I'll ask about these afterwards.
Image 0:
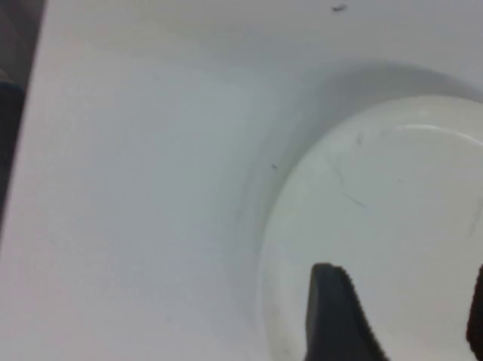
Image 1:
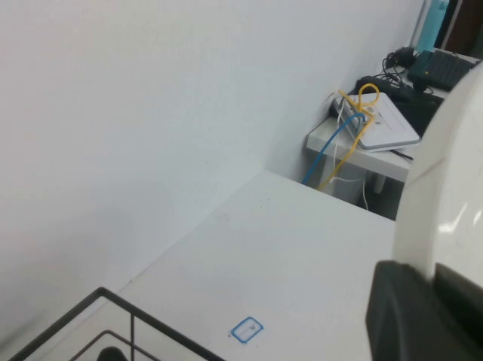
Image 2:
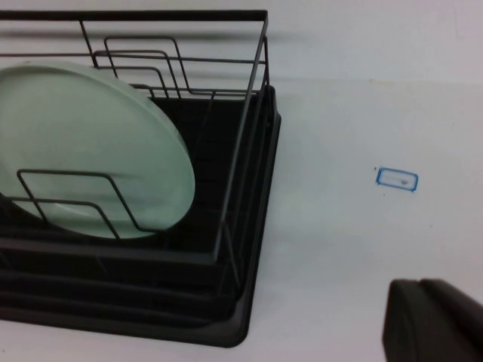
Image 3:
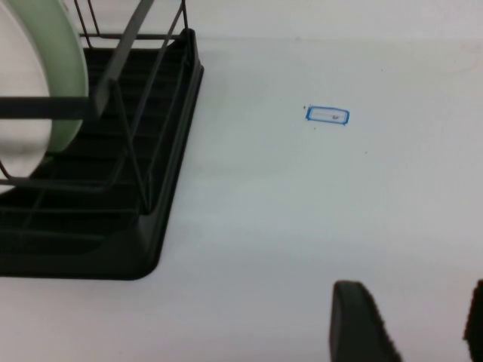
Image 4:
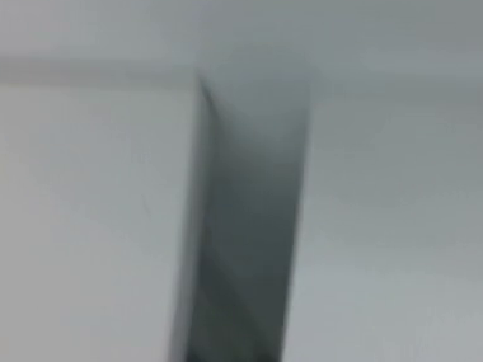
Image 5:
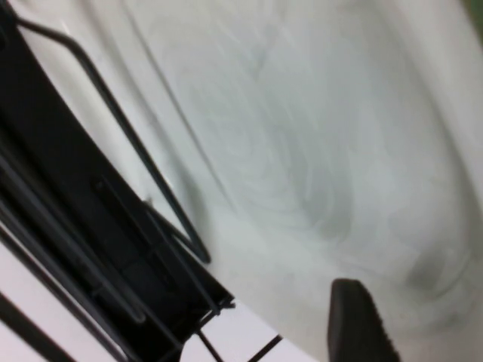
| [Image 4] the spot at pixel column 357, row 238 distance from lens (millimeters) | 508 |
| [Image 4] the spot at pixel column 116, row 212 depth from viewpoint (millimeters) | 536 |
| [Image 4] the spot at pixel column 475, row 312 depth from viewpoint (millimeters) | 474 |
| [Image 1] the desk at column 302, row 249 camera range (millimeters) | 801 |
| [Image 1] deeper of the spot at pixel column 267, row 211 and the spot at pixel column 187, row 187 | spot at pixel column 267, row 211 |
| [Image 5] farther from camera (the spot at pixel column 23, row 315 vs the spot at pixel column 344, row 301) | spot at pixel column 23, row 315 |
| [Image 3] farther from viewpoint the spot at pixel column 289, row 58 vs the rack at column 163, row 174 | spot at pixel column 289, row 58 |
